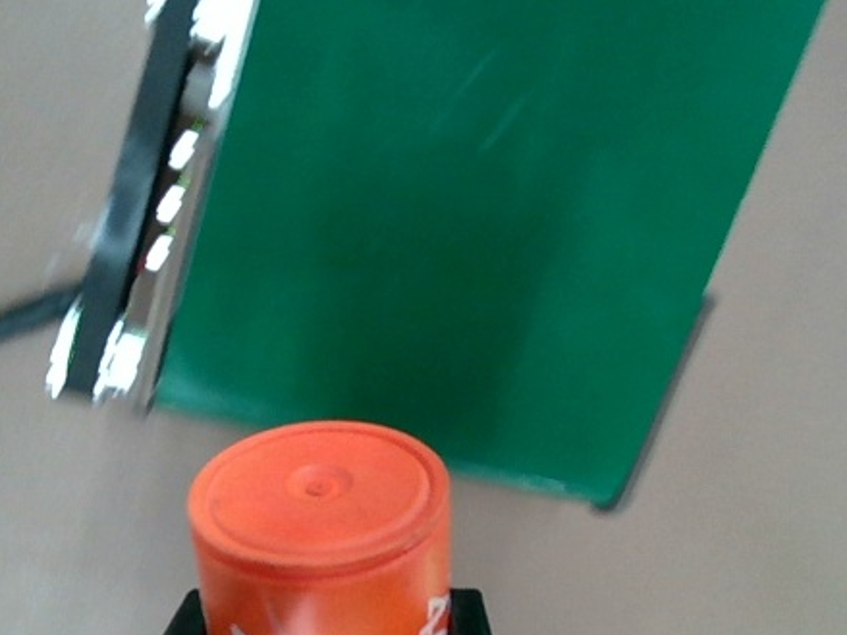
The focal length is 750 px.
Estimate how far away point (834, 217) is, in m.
0.305
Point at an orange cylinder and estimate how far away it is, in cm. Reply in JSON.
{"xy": [319, 516], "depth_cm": 12.1}
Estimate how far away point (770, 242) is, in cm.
30.4
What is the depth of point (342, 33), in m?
0.189
